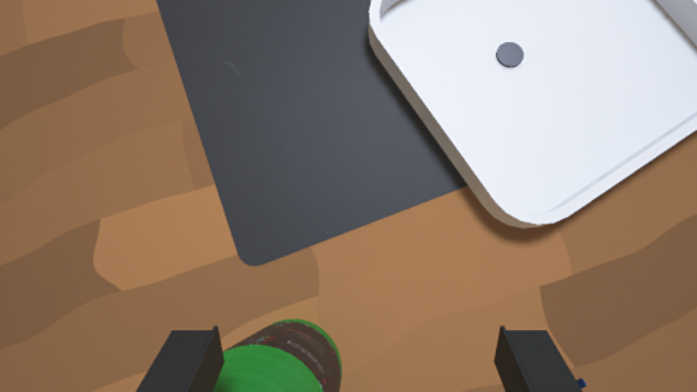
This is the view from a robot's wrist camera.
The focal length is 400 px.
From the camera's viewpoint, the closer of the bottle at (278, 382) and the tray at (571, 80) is the bottle.
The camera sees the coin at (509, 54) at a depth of 26 centimetres.
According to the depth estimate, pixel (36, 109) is 27 centimetres from the camera.
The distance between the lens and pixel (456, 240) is 24 centimetres.
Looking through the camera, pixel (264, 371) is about 13 centimetres away.
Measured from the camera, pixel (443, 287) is 24 centimetres away.
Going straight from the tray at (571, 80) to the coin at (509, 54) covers 4 centimetres.
